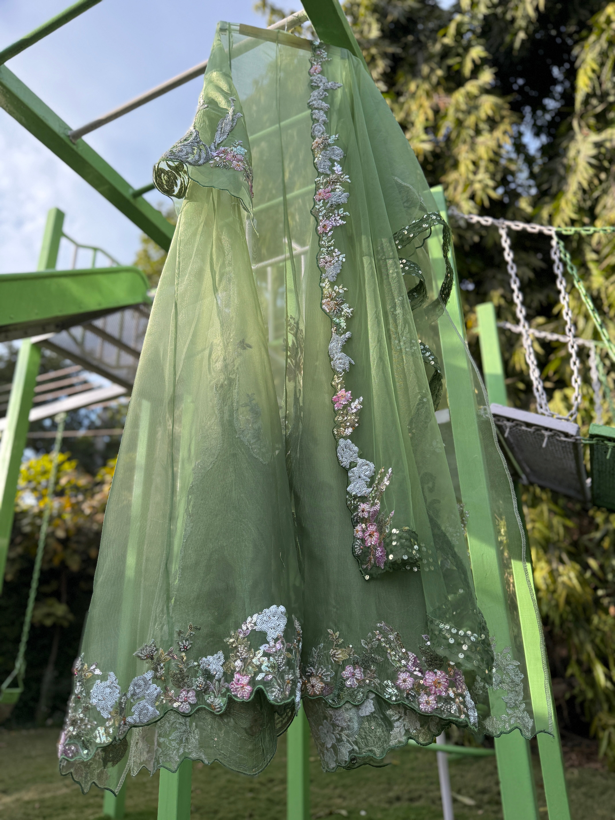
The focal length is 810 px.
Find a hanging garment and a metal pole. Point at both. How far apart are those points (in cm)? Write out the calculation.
Hanging garment: pixel (295, 453), depth ≈ 118.9 cm
Metal pole: pixel (168, 87), depth ≈ 169.8 cm
Offset across the image ≈ 78.7 cm
Depth offset = 169.8 - 118.9 = 50.9 cm
Distance = √(offset across the image² + depth offset²) = √(78.7² + 50.9²) = 93.7 cm
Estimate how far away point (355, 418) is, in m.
1.16
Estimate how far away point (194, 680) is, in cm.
98.2
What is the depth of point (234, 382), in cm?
114.6
